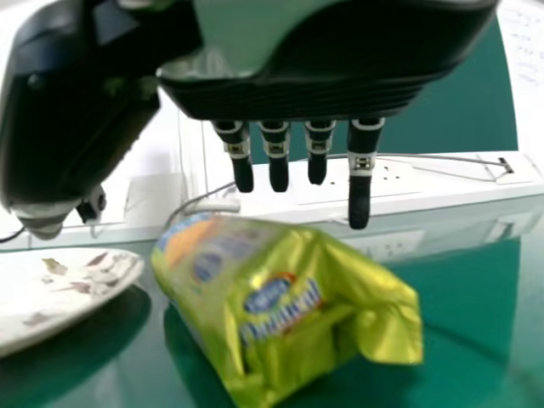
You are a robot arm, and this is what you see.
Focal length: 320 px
Q: what depth is the point at (518, 181) at
Answer in a sentence.
A: That's 55.0 centimeters.
Q: Find the depth of the point at (129, 191). Answer in a sentence.
A: The camera is 47.8 centimeters from the point at (129, 191).
Q: So how far is the point at (440, 286) from the point at (210, 187)? Tell me briefly.
A: Around 43.9 centimeters.
